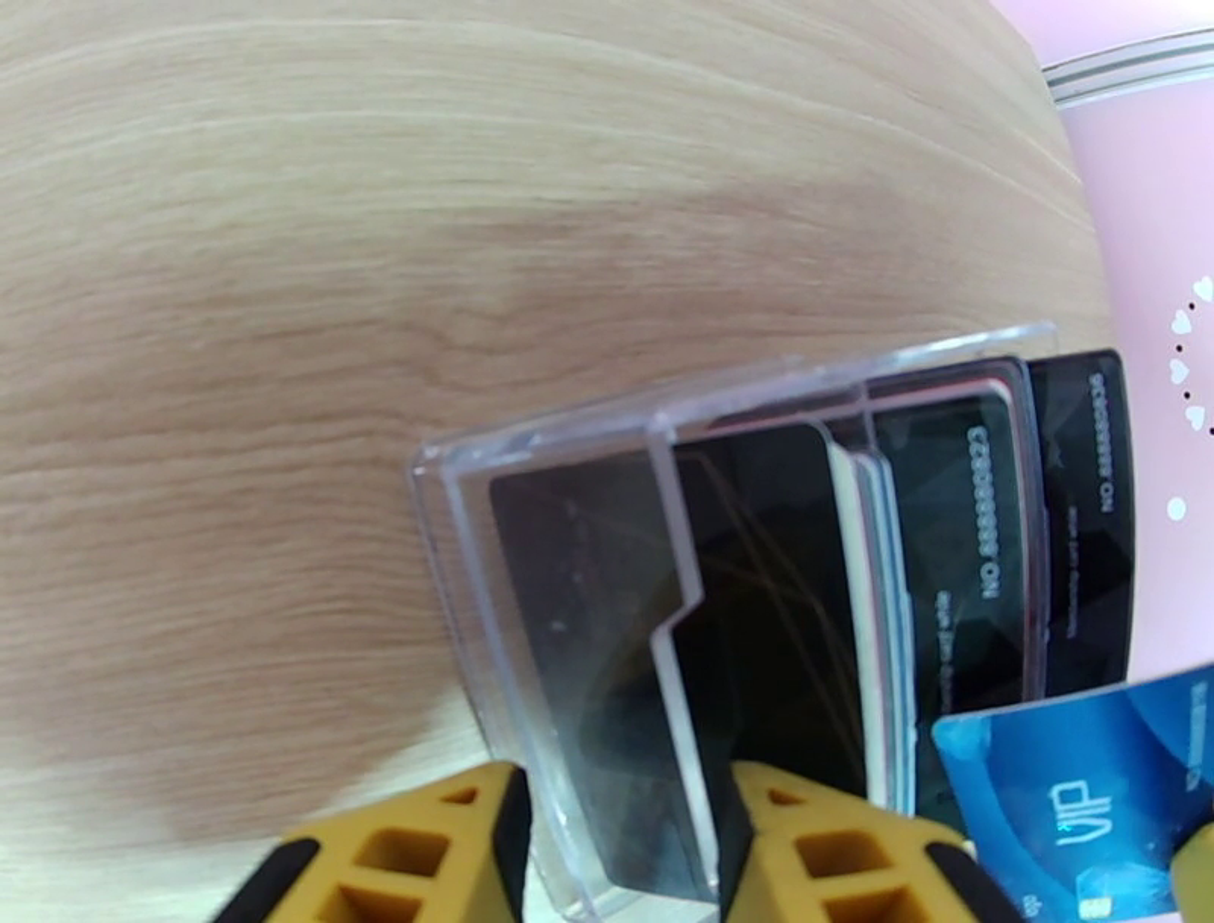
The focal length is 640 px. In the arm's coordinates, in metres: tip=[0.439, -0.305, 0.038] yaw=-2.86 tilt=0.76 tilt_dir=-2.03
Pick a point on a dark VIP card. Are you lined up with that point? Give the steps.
Dark VIP card: at (1081, 389)
Spot straight below the gripper: (580, 758)
Offset right in the picture ≈ 0.074 m
Offset up in the picture ≈ 0.065 m
Picture right, in the arm's axes = (cos(yaw), sin(yaw)) = (cos(-2.86), sin(-2.86)) = (-0.961, -0.278)
Picture up, in the arm's axes = (-sin(yaw), cos(yaw)) = (0.278, -0.961)
Move = offset right × picture right + offset up × picture up = 0.074 × (-0.961, -0.278) + 0.065 × (0.278, -0.961) = (-0.053, -0.083) m
Goal = tip + move = (0.439, -0.305) + (-0.053, -0.083) = (0.386, -0.388) m
Distance to move = √((-0.053)² + (-0.083)²) = 0.098 m
Lined up (within 0.02 m)? 0.098 ≥ 0.02, so no
